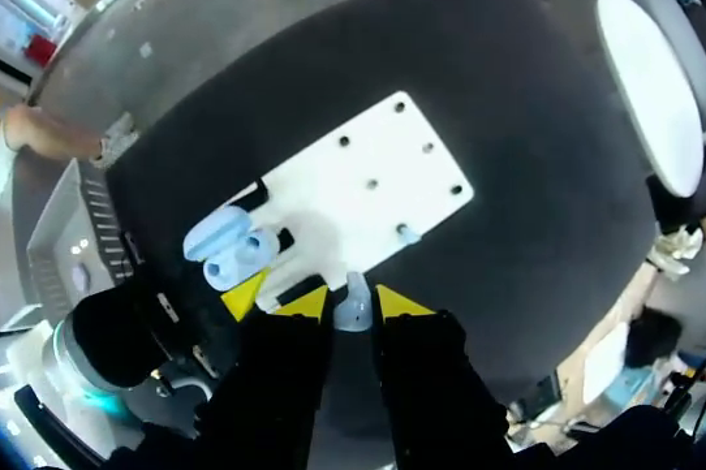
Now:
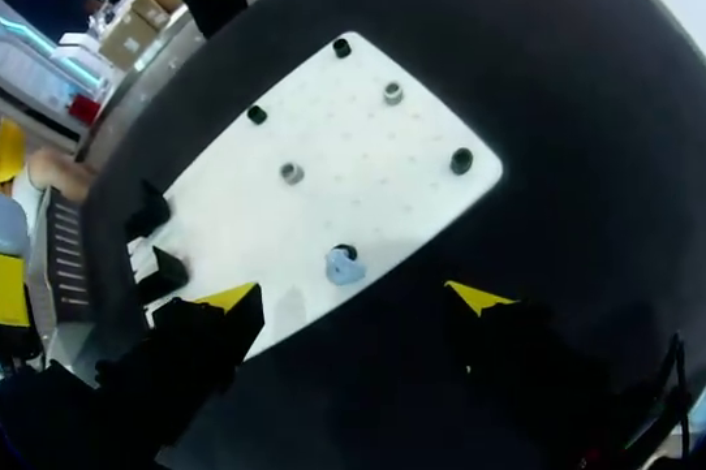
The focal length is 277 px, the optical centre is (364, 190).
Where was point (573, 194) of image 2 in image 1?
[503, 209]
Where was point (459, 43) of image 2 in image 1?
[463, 116]
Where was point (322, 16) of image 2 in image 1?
[378, 66]
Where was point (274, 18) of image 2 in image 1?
[336, 49]
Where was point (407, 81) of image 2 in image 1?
[435, 139]
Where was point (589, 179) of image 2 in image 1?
[512, 202]
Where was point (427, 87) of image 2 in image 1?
[444, 144]
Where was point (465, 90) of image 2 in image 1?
[462, 149]
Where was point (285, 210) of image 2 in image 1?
[368, 203]
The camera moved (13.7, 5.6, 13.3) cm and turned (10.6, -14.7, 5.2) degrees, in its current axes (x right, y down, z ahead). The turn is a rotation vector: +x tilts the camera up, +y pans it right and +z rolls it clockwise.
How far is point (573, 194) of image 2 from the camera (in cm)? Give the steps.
Match in image 1: (503, 209)
Lens distortion: too large to triangulate
Depth by eye ≈ 12.8 cm
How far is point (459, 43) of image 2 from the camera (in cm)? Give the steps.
Match in image 1: (463, 116)
Lens distortion: too large to triangulate
Depth by eye ≈ 17.5 cm
